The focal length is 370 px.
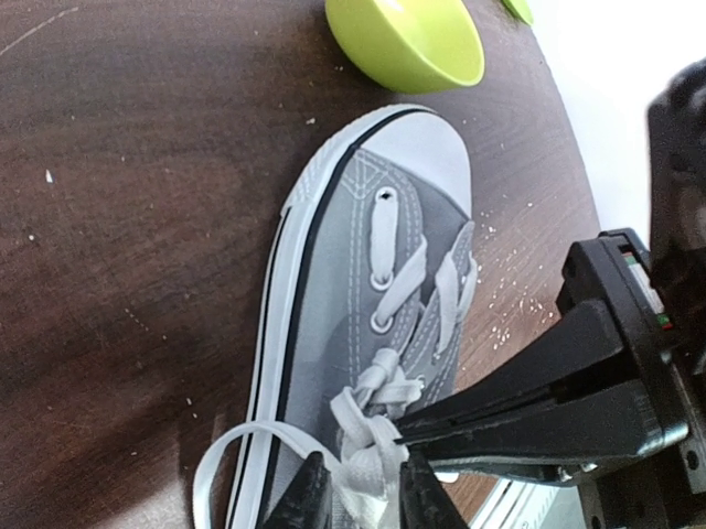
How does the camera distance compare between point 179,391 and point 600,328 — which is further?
point 179,391

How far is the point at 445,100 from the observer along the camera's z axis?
26.2 cm

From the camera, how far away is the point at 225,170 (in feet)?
0.46

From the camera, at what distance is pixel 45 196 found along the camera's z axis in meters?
0.09

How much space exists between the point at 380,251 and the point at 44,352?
0.12 metres

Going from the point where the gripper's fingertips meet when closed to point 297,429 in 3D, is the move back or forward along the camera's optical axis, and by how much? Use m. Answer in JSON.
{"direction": "forward", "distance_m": 0.019}

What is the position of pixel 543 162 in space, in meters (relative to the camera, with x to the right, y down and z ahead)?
(0.221, -0.139, 0.404)

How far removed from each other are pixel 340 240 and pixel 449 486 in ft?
0.60

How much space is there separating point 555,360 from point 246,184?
0.13 meters

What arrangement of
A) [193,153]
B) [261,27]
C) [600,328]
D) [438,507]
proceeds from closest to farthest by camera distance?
[438,507], [600,328], [193,153], [261,27]

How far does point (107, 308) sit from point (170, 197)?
46 mm

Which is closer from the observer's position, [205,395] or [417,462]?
[417,462]

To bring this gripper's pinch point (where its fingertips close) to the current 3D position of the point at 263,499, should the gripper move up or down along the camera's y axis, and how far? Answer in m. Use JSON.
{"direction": "down", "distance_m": 0.023}

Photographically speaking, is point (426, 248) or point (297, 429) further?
point (426, 248)

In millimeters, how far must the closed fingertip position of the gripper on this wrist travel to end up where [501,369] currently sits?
46

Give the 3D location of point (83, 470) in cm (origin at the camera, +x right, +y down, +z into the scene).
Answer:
(-9.3, 6.5, 8.8)

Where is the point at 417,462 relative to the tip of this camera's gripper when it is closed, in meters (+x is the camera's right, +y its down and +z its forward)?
(0.012, -0.007, -0.010)

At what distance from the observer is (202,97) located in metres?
0.13

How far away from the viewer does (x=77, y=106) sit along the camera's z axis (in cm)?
9.8

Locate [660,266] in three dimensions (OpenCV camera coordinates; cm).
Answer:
(6.2, -0.2, 6.0)

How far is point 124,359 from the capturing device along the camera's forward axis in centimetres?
10.6

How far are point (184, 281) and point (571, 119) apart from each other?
29.52 inches

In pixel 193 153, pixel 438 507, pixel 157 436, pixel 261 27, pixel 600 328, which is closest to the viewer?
pixel 438 507

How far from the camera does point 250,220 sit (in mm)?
145

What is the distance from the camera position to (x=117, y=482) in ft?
0.31

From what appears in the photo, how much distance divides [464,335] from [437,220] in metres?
0.11

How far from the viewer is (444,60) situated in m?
0.21
